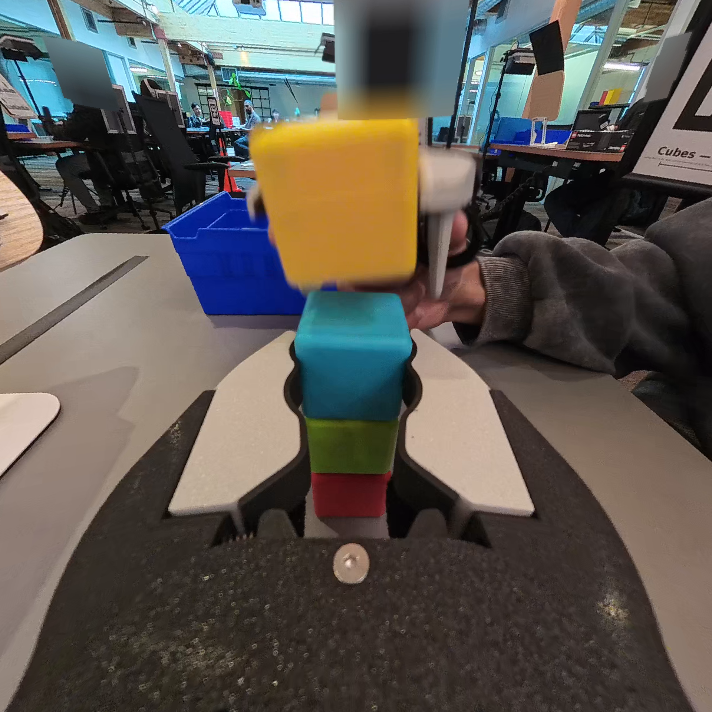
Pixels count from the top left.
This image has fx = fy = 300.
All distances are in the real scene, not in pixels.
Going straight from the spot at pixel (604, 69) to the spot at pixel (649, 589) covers 639.4cm.
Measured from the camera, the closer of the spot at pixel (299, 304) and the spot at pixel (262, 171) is the spot at pixel (262, 171).
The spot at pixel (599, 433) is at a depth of 23.5cm.
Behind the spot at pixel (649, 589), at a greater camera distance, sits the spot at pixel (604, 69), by 386.3cm.
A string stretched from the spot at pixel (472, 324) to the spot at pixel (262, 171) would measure 27.3cm.
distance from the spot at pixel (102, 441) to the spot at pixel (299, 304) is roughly 21.8cm
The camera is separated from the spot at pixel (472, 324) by 30.8cm.
